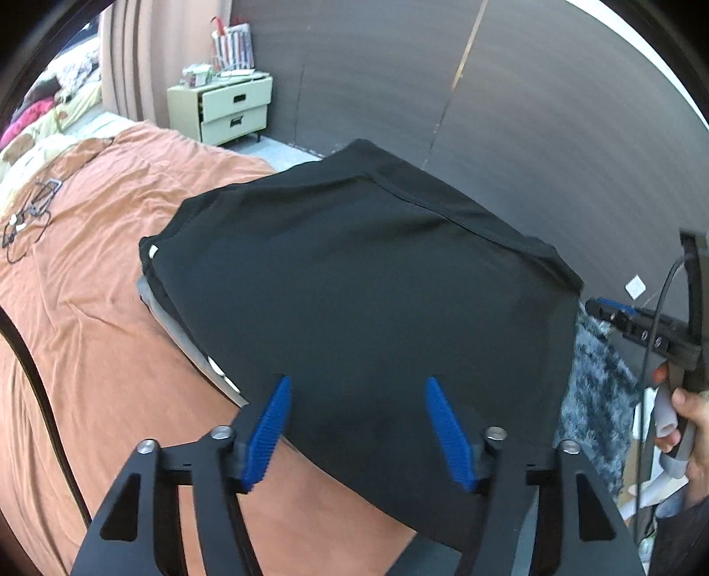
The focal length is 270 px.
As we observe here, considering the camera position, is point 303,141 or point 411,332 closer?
point 411,332

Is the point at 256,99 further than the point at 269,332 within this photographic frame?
Yes

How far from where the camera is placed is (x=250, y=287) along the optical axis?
147mm

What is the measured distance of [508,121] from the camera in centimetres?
64.7

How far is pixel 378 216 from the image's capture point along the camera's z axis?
0.198 m

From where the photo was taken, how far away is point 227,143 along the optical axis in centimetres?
109.3

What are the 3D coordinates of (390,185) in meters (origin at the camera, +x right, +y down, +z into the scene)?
(0.032, -0.109, 0.225)

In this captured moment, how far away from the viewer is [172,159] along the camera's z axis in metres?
0.345

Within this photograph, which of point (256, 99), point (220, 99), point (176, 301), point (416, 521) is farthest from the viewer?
point (256, 99)

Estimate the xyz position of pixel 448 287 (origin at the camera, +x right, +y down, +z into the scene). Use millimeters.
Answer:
(60, -12, 169)

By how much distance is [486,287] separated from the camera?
0.173 metres

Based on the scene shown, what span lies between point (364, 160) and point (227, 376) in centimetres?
23.3

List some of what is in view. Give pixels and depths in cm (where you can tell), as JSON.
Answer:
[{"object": "black folded T-shirt", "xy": [364, 283], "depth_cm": 16.1}, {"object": "orange bedspread", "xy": [102, 275]}]

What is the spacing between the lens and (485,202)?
3.005 feet

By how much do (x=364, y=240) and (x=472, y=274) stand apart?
80mm

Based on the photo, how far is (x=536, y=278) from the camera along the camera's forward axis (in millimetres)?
188

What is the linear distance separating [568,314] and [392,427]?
0.579ft

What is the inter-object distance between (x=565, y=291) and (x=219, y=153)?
527mm
